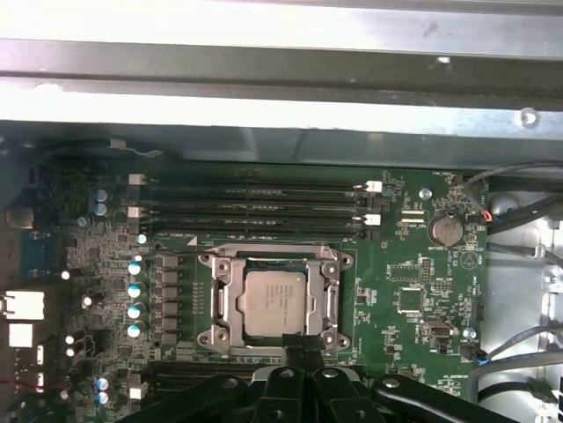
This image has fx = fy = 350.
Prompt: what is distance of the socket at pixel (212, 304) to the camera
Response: 22.9 centimeters

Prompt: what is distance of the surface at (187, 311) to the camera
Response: 23.7 centimeters

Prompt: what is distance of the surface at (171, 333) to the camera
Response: 23.1 centimeters

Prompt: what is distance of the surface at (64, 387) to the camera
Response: 22.8 centimeters

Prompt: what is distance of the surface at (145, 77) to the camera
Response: 8.3 centimeters

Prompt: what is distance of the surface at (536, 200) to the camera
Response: 25.4 centimeters

